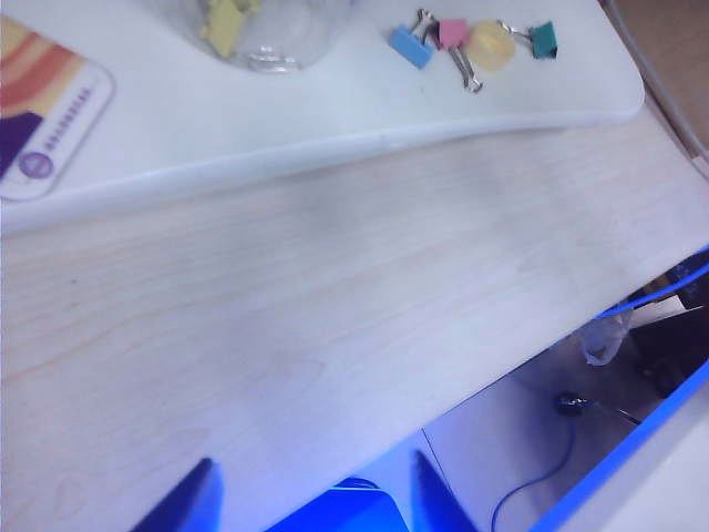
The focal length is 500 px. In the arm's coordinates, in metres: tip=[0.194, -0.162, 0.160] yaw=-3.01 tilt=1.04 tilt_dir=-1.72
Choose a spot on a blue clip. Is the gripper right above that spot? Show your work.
Blue clip: at (412, 47)
Spot straight below the gripper: (184, 498)
Gap right in the image: about 0.077 m
Gap up in the image: about 0.244 m
Image right, in the arm's axes = (cos(yaw), sin(yaw)) = (cos(-3.01), sin(-3.01)) = (-0.991, -0.131)
Image up, in the arm's axes = (-sin(yaw), cos(yaw)) = (0.131, -0.991)
Move = gap right * image right + gap up * image up = 0.077 * (-0.991, -0.131) + 0.244 * (0.131, -0.991) = (-0.044, -0.252) m
Target = tip + move = (0.194, -0.162) + (-0.044, -0.252) = (0.150, -0.414) m
Length of the move = sqrt((-0.044)^2 + (-0.252)^2) = 0.256 m
Lined up (within 0.02 m)? 0.256 >= 0.02, so no
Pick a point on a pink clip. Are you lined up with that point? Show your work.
Pink clip: at (451, 28)
Spot straight below the gripper: (184, 498)
Gap right in the image: about 0.104 m
Gap up in the image: about 0.273 m
Image right, in the arm's axes = (cos(yaw), sin(yaw)) = (cos(-3.01), sin(-3.01)) = (-0.991, -0.131)
Image up, in the arm's axes = (-sin(yaw), cos(yaw)) = (0.131, -0.991)
Move = gap right * image right + gap up * image up = 0.104 * (-0.991, -0.131) + 0.273 * (0.131, -0.991) = (-0.067, -0.284) m
Target = tip + move = (0.194, -0.162) + (-0.067, -0.284) = (0.127, -0.446) m
Length of the move = sqrt((-0.067)^2 + (-0.284)^2) = 0.292 m
Lined up (within 0.02 m)? 0.292 >= 0.02, so no
